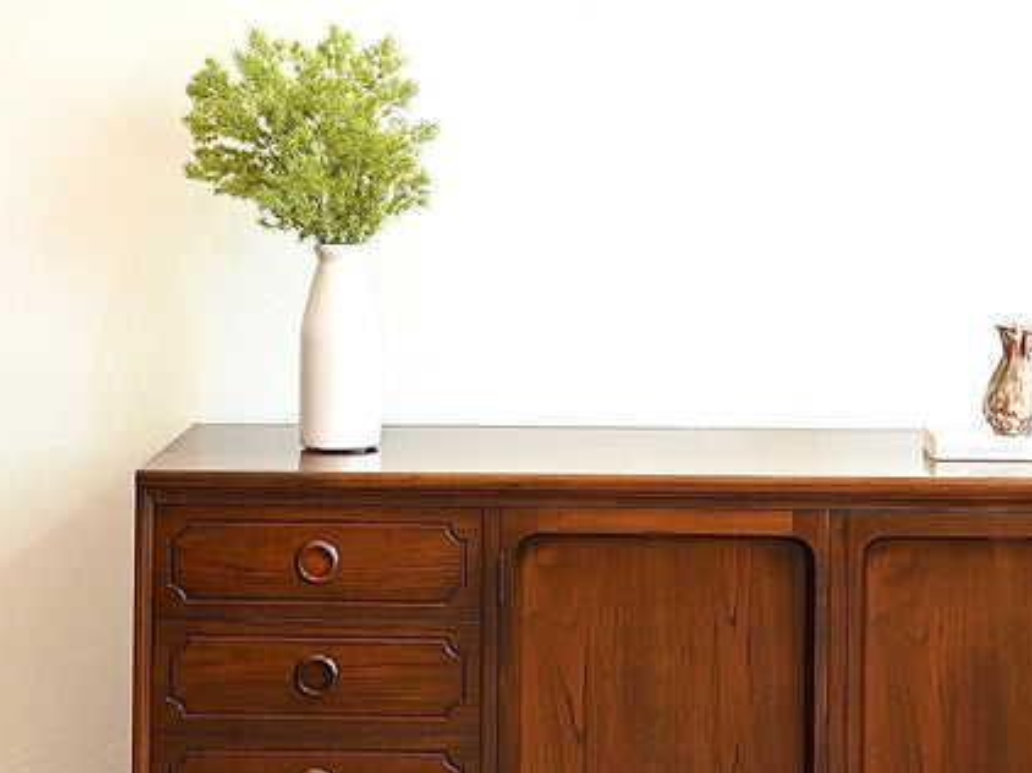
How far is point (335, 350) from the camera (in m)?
2.742
